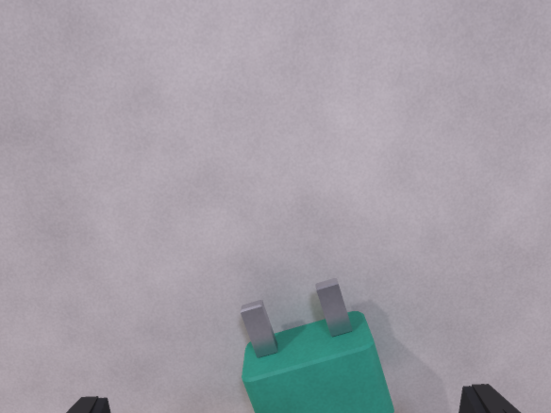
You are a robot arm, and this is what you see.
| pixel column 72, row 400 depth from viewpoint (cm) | 15 |
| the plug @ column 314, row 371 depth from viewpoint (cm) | 12 |
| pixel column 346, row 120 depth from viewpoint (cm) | 13 |
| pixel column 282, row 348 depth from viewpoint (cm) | 13 |
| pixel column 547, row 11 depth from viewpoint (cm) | 12 |
